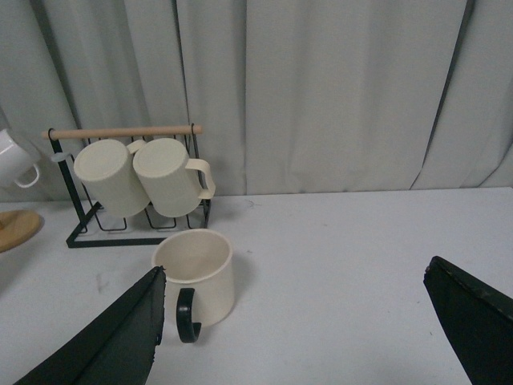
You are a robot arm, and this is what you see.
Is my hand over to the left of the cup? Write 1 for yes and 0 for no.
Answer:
0
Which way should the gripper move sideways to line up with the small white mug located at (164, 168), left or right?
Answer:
Left.
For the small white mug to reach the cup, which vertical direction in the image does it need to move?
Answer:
Down.
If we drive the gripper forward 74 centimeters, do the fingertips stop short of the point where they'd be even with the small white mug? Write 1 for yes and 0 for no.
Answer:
0
